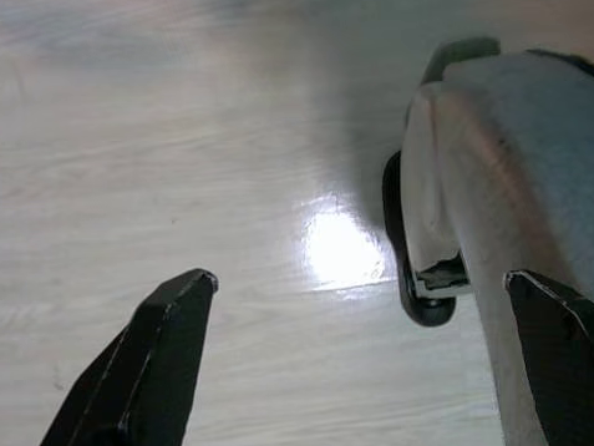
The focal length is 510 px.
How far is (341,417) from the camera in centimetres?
61.7

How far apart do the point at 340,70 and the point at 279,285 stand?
0.245 meters

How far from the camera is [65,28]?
1.704ft

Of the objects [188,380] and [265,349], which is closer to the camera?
[188,380]

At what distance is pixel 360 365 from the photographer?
0.599 m

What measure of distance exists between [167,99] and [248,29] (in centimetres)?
11.1

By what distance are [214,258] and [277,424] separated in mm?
219

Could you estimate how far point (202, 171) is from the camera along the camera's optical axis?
1.802ft

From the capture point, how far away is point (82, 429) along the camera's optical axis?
0.230 feet

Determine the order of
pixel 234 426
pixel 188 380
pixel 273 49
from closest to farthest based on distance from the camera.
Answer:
pixel 188 380, pixel 273 49, pixel 234 426

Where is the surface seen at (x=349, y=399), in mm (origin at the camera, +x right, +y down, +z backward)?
(62, 209, -610)

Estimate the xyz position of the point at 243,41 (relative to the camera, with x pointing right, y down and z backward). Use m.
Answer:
(-0.055, -0.185, -0.513)

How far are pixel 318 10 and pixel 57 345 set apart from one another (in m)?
0.478

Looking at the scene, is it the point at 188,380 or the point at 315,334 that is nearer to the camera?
the point at 188,380

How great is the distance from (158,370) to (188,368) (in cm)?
1.6

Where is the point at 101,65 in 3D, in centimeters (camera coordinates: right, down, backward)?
(-20.2, -16.3, -52.7)

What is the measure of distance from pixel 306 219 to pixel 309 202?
2.0cm

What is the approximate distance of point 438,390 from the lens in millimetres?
603

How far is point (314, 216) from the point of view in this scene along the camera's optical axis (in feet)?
1.827

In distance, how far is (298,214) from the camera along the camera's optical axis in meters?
0.557

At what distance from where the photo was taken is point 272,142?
21.16 inches

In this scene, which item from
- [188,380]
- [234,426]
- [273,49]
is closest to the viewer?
[188,380]

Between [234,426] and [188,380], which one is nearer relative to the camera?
[188,380]
